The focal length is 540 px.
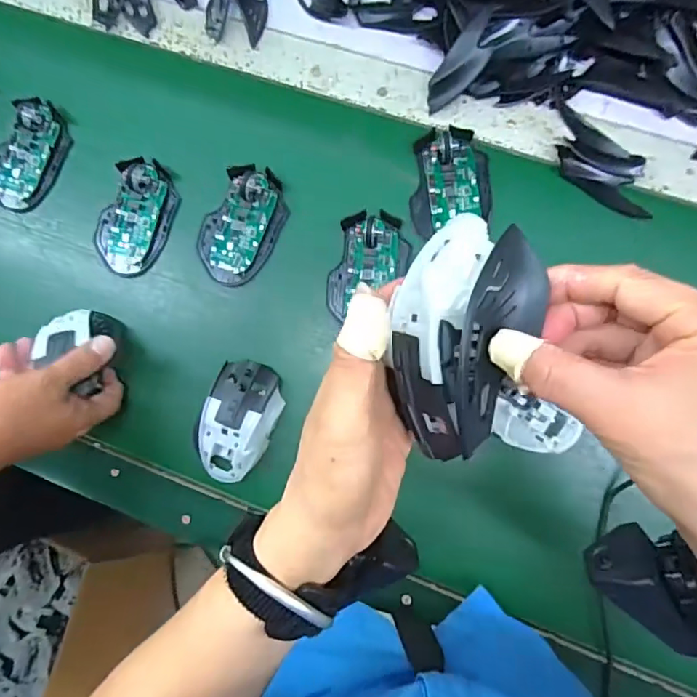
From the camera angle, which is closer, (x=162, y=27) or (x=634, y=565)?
(x=634, y=565)

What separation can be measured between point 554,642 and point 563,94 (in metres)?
0.49

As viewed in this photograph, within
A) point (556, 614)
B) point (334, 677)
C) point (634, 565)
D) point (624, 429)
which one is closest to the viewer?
point (624, 429)

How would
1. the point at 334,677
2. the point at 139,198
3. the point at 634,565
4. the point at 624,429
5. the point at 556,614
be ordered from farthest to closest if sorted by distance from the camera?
the point at 139,198 > the point at 556,614 > the point at 334,677 > the point at 634,565 > the point at 624,429

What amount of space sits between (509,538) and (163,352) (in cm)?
38.2

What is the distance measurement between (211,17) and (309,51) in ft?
0.35

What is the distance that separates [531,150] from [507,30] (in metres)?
0.10

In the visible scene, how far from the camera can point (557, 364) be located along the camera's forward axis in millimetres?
209

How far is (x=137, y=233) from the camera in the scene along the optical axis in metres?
0.54

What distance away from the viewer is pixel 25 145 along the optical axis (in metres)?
0.56

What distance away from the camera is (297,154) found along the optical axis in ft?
1.69

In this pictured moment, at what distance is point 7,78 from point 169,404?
0.39 m

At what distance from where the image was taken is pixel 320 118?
514 mm

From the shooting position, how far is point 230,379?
0.50 meters

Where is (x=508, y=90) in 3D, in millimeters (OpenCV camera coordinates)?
(151, -244, 509)

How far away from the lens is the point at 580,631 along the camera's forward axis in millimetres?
473

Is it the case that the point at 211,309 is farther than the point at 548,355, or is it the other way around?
the point at 211,309

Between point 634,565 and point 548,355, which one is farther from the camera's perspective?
point 634,565

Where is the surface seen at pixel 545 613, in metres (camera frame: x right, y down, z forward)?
(0.177, 0.239, 0.485)

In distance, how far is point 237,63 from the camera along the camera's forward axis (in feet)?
1.79

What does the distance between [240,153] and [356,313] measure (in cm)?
37.3

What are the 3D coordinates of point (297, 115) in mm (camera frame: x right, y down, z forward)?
(-49, -226, 519)

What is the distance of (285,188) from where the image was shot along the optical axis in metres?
0.52
